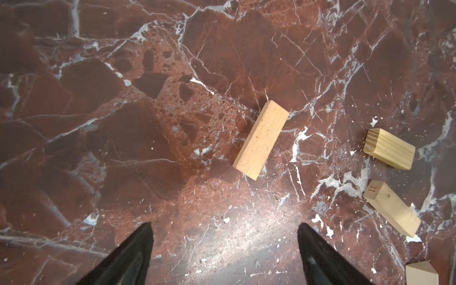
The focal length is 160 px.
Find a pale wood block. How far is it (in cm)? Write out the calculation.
Pixel: (383, 145)
Endpoints: (366, 137), (412, 160)
Apparent size = sqrt((412 - 366)**2 + (160 - 137)**2) = 51 px
Real size ~ 6.5 cm
Depth = focal length * real size / apparent size = 160 * 6.5 / 51 = 20.4 cm
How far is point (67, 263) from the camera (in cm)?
13.9
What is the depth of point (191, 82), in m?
0.164
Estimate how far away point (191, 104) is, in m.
0.163
